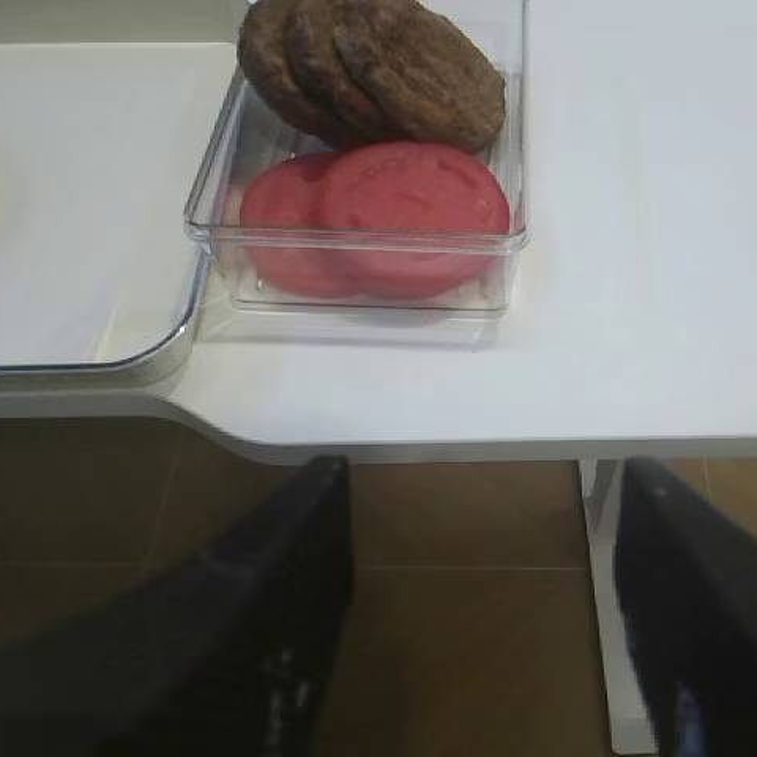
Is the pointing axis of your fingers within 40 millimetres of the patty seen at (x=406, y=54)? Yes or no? No
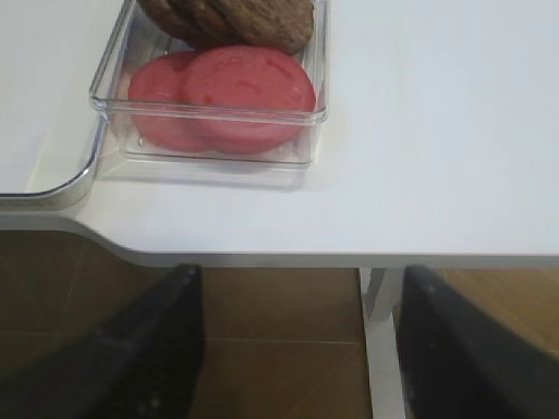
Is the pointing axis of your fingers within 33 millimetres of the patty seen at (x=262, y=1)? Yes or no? No
